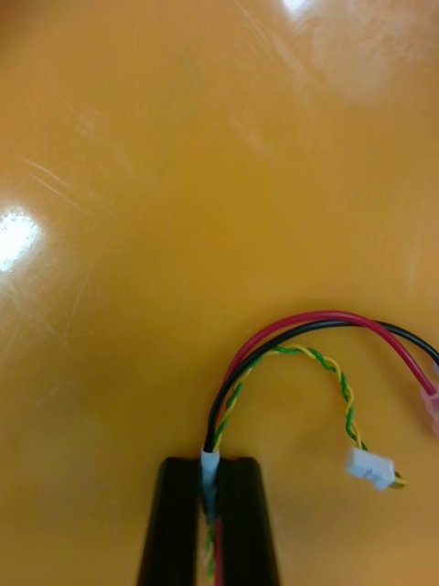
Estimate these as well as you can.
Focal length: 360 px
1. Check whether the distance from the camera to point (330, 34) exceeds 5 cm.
yes
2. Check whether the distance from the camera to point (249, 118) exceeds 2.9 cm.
yes
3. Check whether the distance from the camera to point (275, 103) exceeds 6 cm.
yes
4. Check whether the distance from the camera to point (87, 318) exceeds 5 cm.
yes
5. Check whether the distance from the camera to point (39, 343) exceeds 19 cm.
no
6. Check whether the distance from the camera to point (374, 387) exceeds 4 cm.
yes
